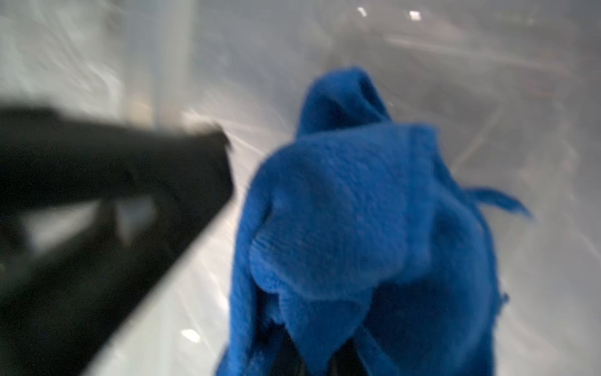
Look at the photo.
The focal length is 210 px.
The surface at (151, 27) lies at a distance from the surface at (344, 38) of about 9.4 centimeters.
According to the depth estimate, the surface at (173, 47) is 10.3 centimeters from the camera.
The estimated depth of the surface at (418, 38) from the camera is 8.3 centimeters.
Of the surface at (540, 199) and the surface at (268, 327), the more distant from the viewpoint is the surface at (540, 199).
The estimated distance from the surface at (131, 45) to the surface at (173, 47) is 2.5 centimeters.
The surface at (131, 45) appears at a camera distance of 10.7 centimeters.
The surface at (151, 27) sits 10.3 centimeters from the camera.
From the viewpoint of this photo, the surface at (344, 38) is 8.8 centimeters away.
